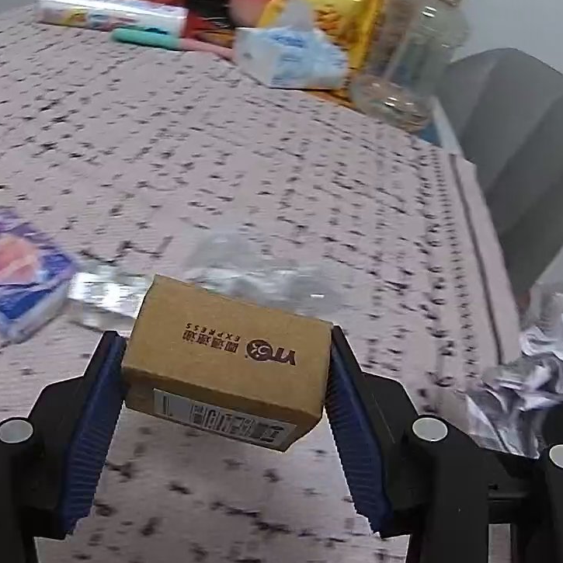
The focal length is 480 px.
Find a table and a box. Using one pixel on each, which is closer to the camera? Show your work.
Table: pixel (143, 158), depth ≈ 37.4 cm
Box: pixel (228, 372), depth ≈ 10.1 cm
Depths: 10.1 < 37.4
Closer: box
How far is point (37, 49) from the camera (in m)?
0.510
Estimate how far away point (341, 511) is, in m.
0.185
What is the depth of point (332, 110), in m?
0.575
